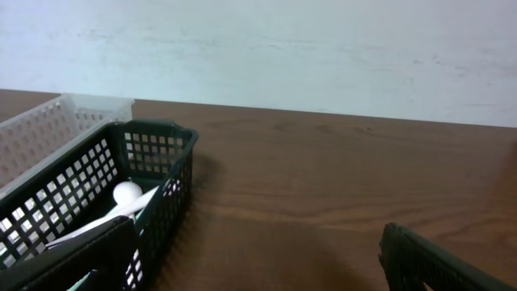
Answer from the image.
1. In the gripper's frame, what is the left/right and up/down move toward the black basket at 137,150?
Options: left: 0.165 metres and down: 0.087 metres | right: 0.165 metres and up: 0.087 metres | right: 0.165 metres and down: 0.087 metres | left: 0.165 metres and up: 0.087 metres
left: 0.165 metres and down: 0.087 metres
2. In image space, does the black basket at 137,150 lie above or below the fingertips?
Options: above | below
above
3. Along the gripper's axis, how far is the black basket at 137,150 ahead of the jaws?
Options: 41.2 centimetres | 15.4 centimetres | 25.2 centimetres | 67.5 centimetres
25.2 centimetres
